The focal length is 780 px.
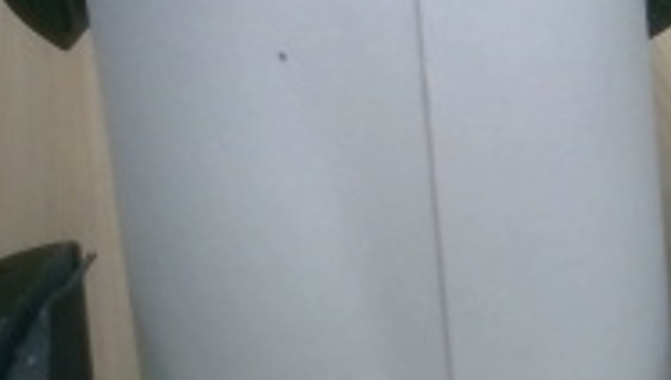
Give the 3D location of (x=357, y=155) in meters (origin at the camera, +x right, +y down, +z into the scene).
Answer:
(0.002, -0.002, 0.059)

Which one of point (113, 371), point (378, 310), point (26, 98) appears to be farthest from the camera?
point (26, 98)

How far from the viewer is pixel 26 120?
20.3 centimetres

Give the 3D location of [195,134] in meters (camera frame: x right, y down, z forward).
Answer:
(-0.011, -0.004, 0.062)

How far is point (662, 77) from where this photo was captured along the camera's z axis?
269 millimetres

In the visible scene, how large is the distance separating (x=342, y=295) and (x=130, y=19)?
3.3cm

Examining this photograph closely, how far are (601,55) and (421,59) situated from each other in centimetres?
2.0

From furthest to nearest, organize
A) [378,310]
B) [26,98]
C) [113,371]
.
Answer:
[26,98] > [113,371] > [378,310]

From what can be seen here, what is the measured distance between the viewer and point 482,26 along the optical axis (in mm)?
63

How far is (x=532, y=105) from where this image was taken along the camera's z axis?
62 millimetres

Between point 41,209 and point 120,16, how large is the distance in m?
0.126

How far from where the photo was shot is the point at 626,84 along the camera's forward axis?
76 millimetres

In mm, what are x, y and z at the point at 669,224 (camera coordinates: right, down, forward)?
(96, 10, 226)

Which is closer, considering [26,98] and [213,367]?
[213,367]

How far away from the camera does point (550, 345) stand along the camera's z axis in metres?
0.062

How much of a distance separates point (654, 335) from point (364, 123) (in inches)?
1.35

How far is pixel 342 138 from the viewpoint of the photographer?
5.9 centimetres

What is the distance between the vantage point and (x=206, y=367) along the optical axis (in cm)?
6.3

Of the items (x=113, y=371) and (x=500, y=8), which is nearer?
(x=500, y=8)

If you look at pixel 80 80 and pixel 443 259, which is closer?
pixel 443 259

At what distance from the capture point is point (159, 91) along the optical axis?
0.211 ft
